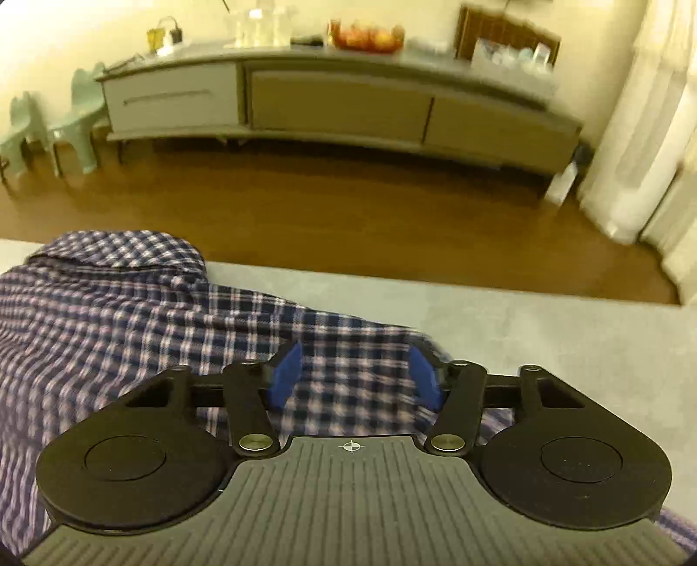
camera range to the spot at pixel (302, 132): 40 in
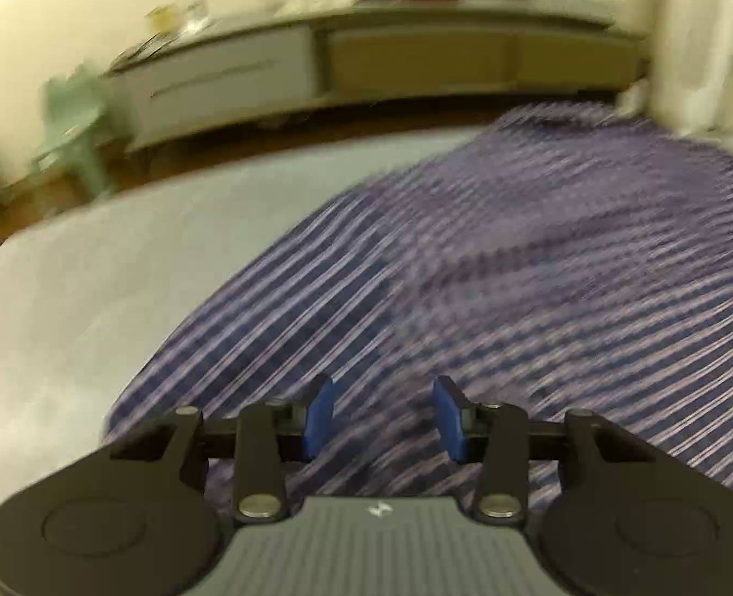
camera range to the spot at pixel (564, 392): 6 in
